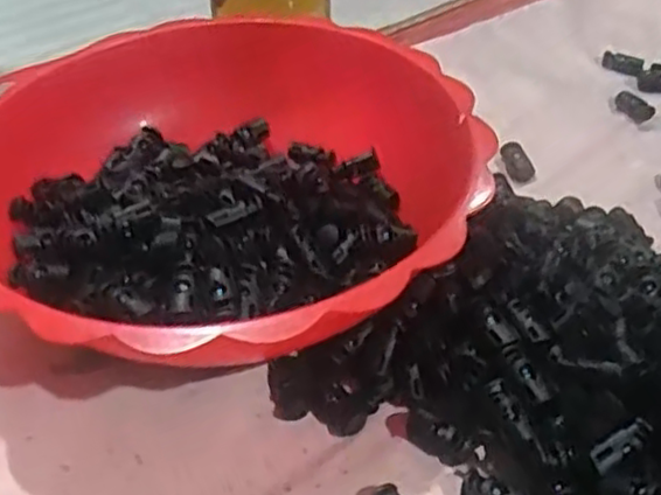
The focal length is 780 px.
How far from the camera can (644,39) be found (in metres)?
0.55

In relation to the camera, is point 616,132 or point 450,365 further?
point 616,132

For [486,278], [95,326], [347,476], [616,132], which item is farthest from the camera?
[616,132]

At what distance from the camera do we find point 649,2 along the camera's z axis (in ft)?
1.91

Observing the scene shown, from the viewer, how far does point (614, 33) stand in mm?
550

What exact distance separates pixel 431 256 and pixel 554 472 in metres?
0.09

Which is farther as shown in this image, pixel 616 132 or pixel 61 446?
pixel 616 132

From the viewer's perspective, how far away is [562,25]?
22.12 inches

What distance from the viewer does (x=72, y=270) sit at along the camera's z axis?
0.33m

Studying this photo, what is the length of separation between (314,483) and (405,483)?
0.115ft

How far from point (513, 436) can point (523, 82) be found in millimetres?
291

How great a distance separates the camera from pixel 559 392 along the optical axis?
11.58 inches

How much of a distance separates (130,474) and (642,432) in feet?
0.64

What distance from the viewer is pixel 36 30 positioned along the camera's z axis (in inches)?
24.16

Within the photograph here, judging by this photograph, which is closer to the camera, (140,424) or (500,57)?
(140,424)

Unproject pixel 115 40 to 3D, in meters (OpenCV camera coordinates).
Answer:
(-0.120, -0.115, 0.434)

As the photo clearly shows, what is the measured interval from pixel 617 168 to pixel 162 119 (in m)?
0.26

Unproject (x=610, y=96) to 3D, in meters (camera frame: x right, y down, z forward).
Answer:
(0.181, -0.098, 0.499)

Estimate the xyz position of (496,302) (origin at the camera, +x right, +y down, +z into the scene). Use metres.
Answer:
(0.070, 0.023, 0.331)

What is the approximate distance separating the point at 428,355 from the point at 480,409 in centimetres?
3.3

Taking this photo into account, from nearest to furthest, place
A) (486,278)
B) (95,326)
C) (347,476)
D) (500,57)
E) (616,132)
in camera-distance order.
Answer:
(95,326), (347,476), (486,278), (616,132), (500,57)

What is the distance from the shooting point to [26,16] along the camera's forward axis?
2.028ft

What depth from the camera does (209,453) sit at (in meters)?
0.32
